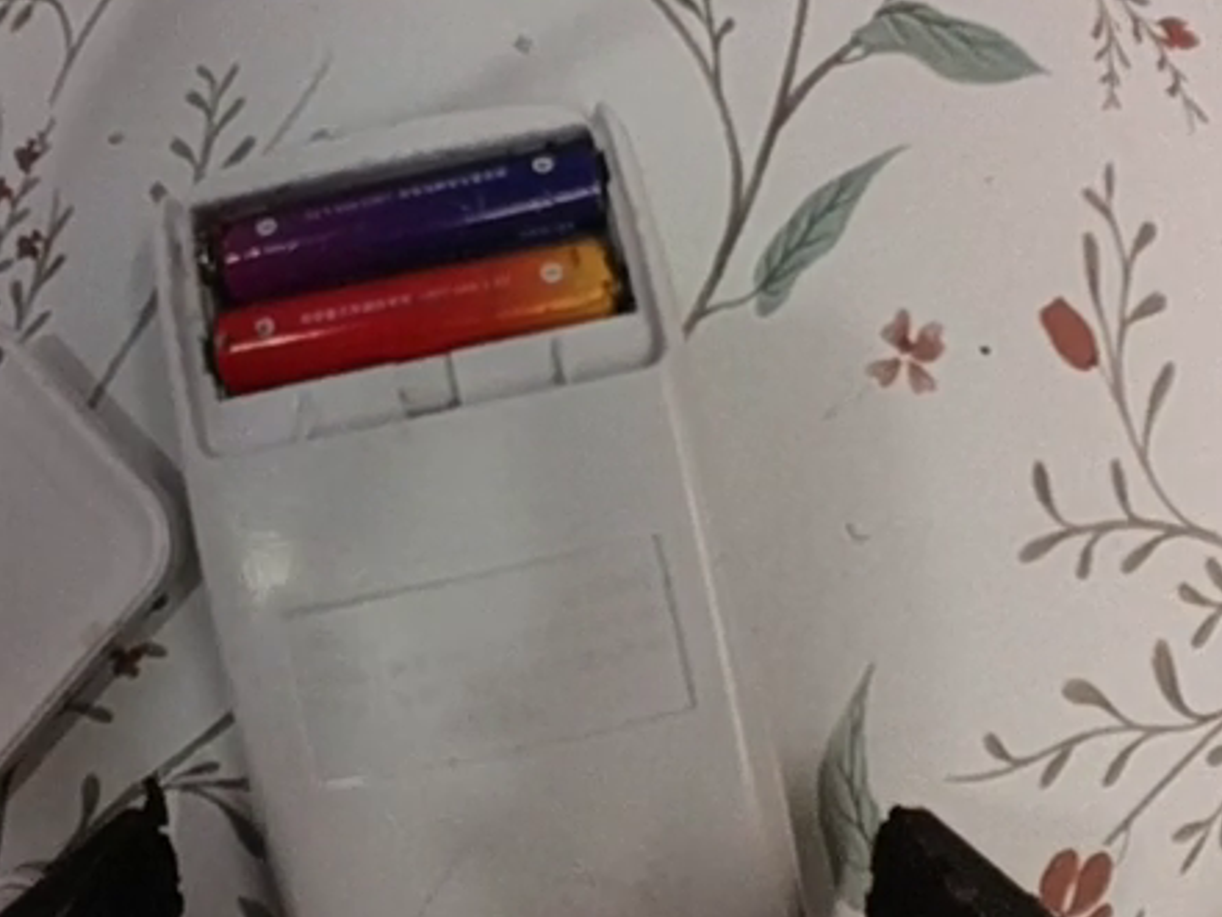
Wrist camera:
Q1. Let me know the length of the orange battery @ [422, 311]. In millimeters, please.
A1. 43 millimeters

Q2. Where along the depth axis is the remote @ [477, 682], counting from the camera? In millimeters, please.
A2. 88 millimeters

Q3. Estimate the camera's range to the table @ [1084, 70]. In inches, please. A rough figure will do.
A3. 5 inches

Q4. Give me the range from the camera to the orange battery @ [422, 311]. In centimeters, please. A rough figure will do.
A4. 10 centimeters

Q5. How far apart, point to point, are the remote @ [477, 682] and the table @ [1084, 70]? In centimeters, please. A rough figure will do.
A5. 12 centimeters

